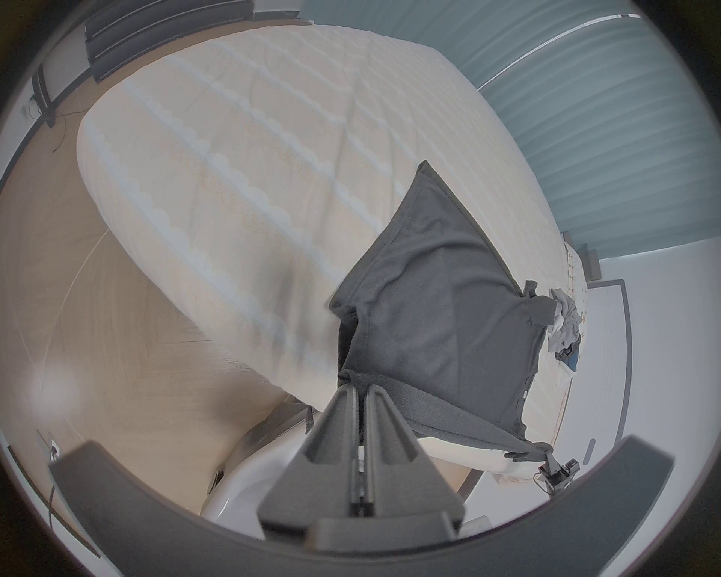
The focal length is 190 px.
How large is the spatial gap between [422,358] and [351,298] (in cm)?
11.6

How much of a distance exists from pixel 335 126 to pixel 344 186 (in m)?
0.10

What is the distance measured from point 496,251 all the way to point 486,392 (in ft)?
0.88

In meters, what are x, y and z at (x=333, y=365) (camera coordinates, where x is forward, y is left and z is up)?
(0.182, 0.025, -0.075)

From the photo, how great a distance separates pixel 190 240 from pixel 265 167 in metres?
0.10

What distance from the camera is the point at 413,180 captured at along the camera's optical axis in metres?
0.26

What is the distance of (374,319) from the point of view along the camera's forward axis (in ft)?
0.66

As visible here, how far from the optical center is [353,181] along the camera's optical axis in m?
0.21

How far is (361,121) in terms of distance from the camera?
0.750 ft

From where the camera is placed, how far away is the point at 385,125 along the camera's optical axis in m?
0.25

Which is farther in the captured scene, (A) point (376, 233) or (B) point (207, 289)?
(A) point (376, 233)

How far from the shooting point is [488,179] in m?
0.40

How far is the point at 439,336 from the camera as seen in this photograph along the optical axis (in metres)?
0.24

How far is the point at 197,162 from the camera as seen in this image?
132 millimetres

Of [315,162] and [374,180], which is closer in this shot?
[315,162]

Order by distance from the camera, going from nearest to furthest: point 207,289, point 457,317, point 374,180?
1. point 207,289
2. point 374,180
3. point 457,317

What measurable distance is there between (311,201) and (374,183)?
91mm

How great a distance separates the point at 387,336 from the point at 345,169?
0.20 metres

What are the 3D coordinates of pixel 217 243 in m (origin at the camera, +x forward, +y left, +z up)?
(0.142, 0.120, 0.038)

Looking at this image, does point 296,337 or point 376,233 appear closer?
point 296,337

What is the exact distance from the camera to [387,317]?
207 mm

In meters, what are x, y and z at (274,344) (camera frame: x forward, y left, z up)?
(0.161, 0.075, -0.049)

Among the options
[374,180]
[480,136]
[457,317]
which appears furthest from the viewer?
[480,136]
